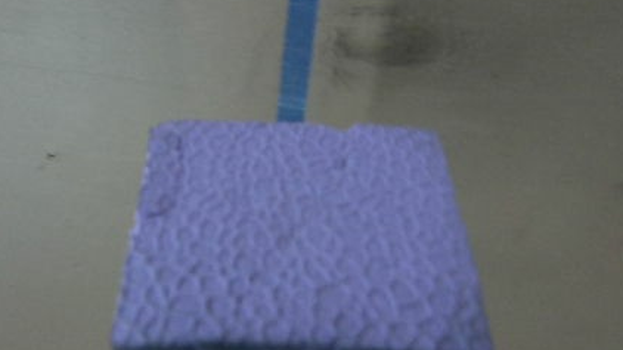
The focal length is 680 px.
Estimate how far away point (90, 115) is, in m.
0.26
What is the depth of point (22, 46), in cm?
25.1
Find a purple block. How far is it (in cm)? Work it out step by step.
Pixel: (300, 330)
Opposite edges: (120, 297), (480, 297)
Span in pixels = 480 − 120 = 360 px
Actual span ≈ 5.7 cm
Distance = focal length × actual span ÷ span in pixels = 680 × 5.7 ÷ 360 = 10.8 cm
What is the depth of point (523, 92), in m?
0.23
